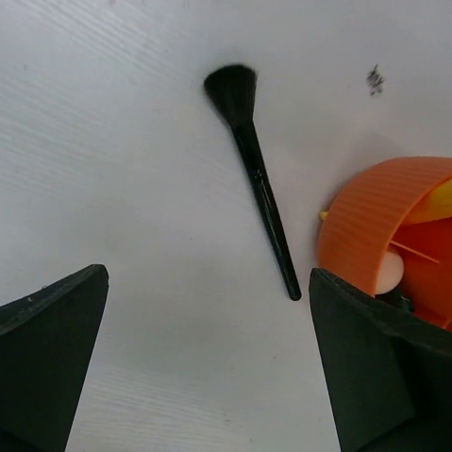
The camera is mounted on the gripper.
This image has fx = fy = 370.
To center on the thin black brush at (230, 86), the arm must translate right.
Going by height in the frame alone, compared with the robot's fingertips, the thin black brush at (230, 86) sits higher.
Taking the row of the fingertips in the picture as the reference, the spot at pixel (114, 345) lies below it.
